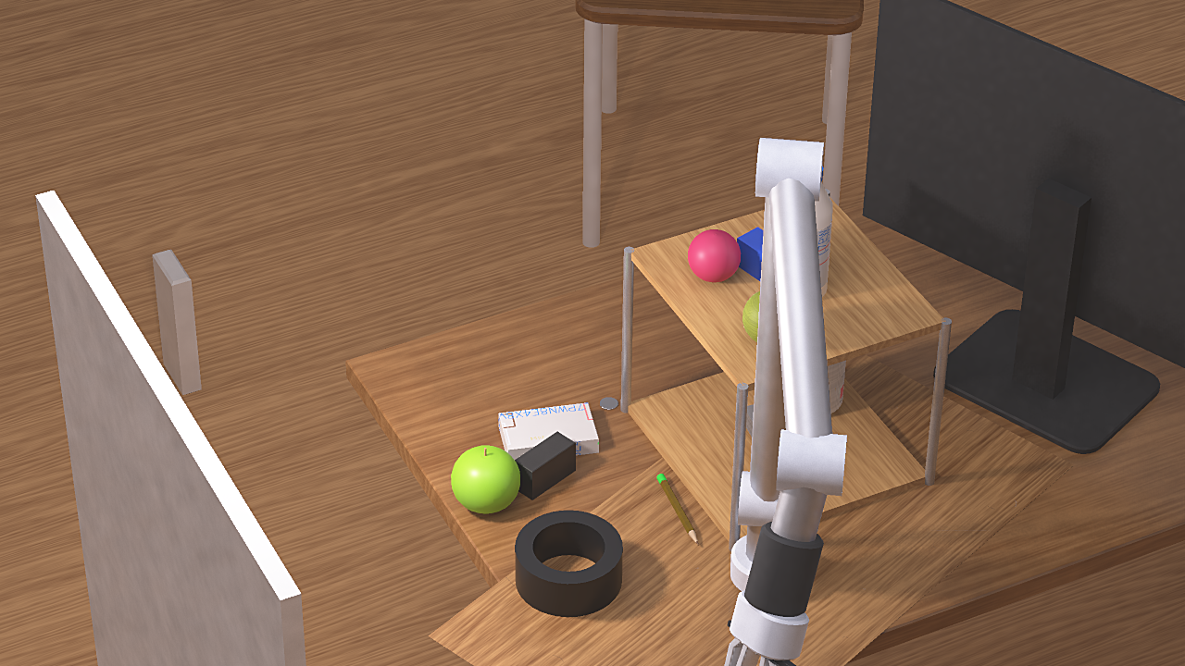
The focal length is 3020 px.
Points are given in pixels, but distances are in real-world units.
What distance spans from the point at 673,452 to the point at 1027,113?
536 mm

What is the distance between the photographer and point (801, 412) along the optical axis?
2.770 meters

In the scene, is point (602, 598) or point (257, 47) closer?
point (602, 598)

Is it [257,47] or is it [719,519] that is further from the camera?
[257,47]

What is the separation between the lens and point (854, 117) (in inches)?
203.62

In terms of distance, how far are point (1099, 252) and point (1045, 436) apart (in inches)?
8.78

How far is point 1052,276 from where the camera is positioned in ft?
10.916

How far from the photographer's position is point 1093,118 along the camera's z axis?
3.212 meters

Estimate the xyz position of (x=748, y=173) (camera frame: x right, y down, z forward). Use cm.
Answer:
(26.0, -26.6, 504.1)

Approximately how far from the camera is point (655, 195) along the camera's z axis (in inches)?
196.47

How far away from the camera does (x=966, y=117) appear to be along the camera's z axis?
3331 mm

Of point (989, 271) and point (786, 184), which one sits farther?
point (989, 271)

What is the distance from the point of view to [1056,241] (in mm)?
3297

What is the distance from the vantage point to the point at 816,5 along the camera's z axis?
15.088 feet

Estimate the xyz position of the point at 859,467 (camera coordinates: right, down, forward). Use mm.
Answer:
(294, 148, 3327)

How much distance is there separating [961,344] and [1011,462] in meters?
0.198

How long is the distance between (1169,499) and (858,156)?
1.846 meters

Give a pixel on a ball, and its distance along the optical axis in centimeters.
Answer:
(714, 255), 319.1 centimeters
